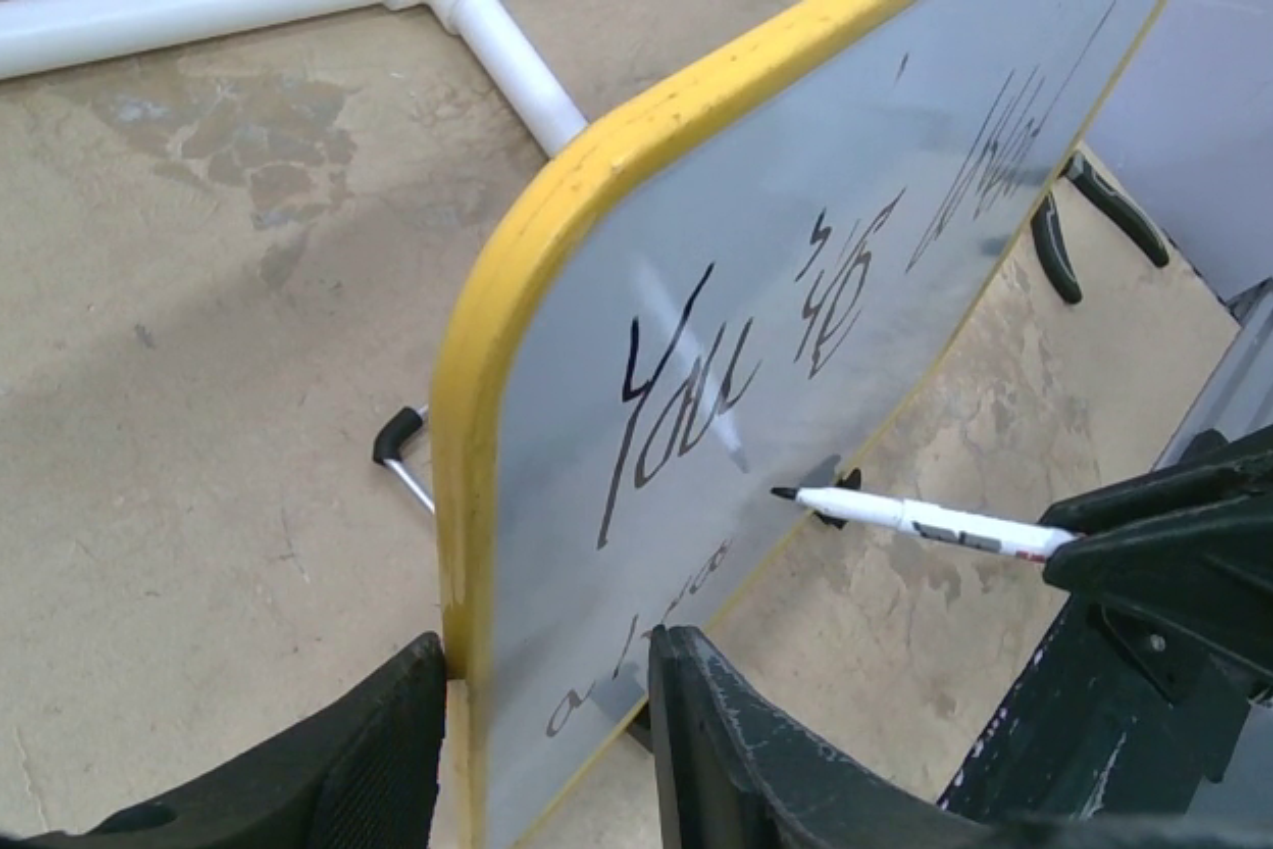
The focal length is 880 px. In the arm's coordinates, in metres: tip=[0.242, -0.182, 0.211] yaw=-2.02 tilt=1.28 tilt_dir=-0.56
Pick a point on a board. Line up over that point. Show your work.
Board: pixel (737, 264)
Where the gripper would land: (536, 661)
Offset right in the image ≈ 0.008 m
Offset up in the image ≈ 0.043 m
Image right, in the arm's axes = (cos(yaw), sin(yaw)) = (cos(-2.02), sin(-2.02)) = (-0.434, -0.901)
Image up, in the arm's axes = (-sin(yaw), cos(yaw)) = (0.901, -0.434)
Move = offset right × image right + offset up × image up = 0.008 × (-0.434, -0.901) + 0.043 × (0.901, -0.434) = (0.035, -0.026) m
New position = tip + move = (0.242, -0.182) + (0.035, -0.026) = (0.277, -0.208) m
Length of the move = √(0.035² + (-0.026)²) = 0.044 m
Lined up before the move (within 0.02 m)? 0.044 ≥ 0.02, so no
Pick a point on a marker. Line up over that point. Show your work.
Marker: pixel (1012, 539)
Where the gripper would land: (536, 661)
Offset right in the image ≈ 0.138 m
Offset up in the image ≈ 0.049 m
Image right, in the arm's axes = (cos(yaw), sin(yaw)) = (cos(-2.02), sin(-2.02)) = (-0.434, -0.901)
Image up, in the arm's axes = (-sin(yaw), cos(yaw)) = (0.901, -0.434)
Move = offset right × image right + offset up × image up = 0.138 × (-0.434, -0.901) + 0.049 × (0.901, -0.434) = (-0.016, -0.146) m
New position = tip + move = (0.242, -0.182) + (-0.016, -0.146) = (0.226, -0.328) m
Length of the move = √((-0.016)² + (-0.146)²) = 0.147 m
Lined up before the move (within 0.02 m)? 0.147 ≥ 0.02, so no
